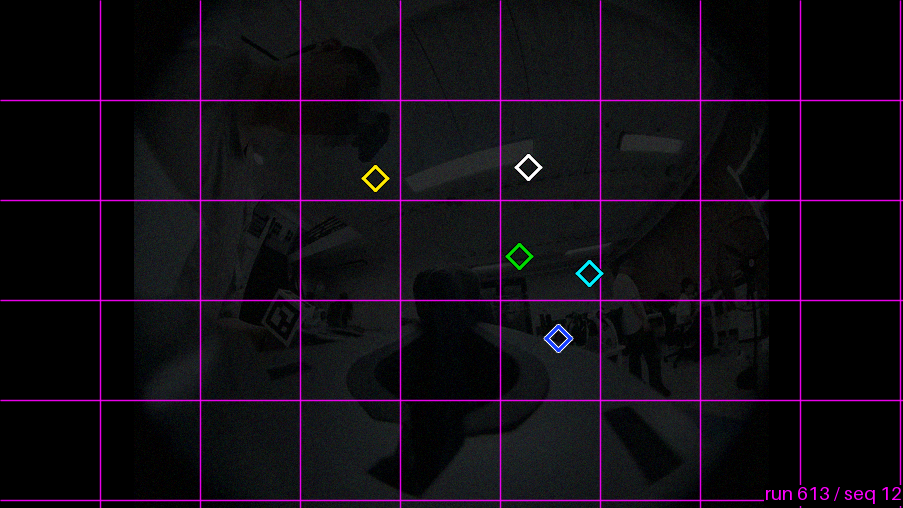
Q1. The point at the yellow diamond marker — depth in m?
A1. 1.9 metres

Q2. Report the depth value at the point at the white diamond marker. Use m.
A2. 1.7 metres

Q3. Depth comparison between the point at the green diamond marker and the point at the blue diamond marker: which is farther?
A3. The point at the green diamond marker

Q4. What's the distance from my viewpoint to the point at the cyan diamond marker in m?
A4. 4.1 metres

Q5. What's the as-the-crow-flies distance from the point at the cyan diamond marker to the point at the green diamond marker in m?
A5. 3.2 metres

